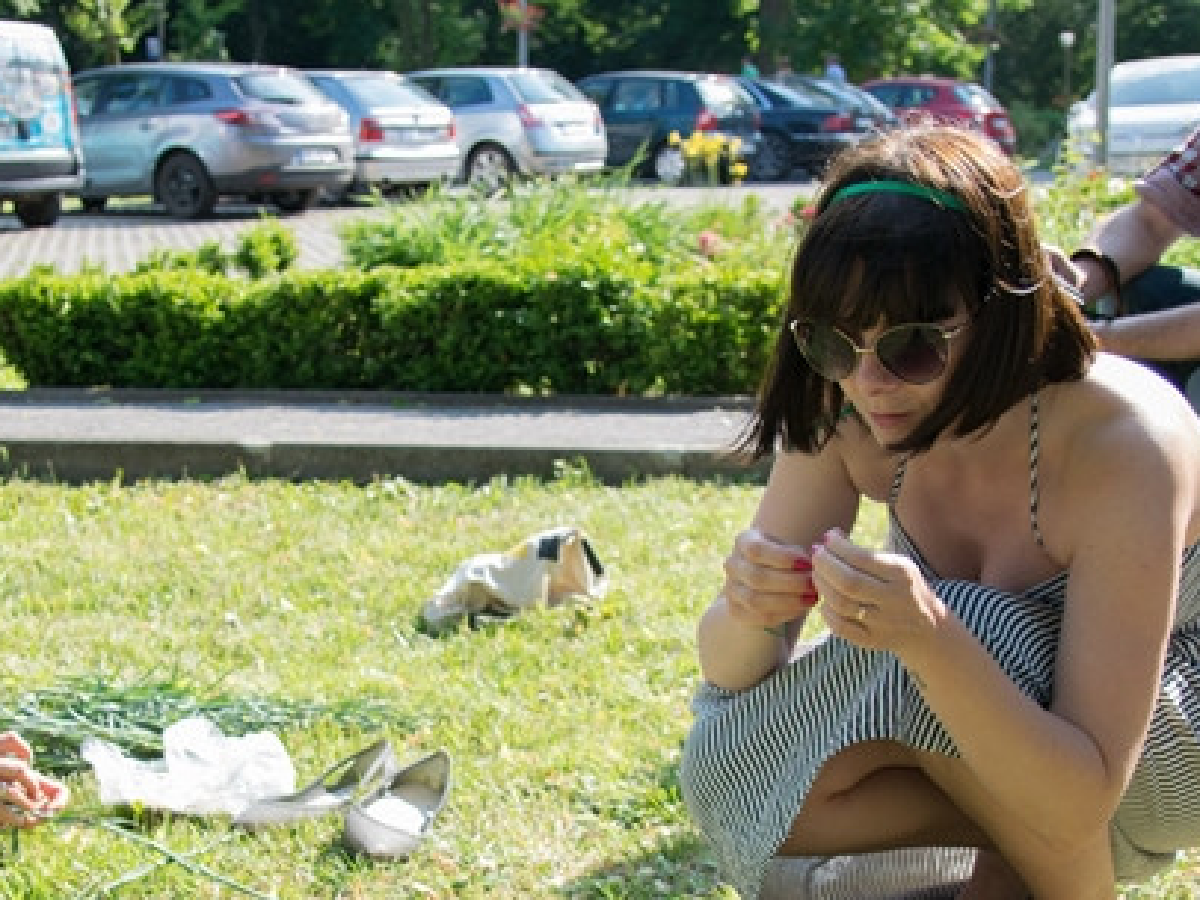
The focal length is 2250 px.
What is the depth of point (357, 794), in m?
4.16
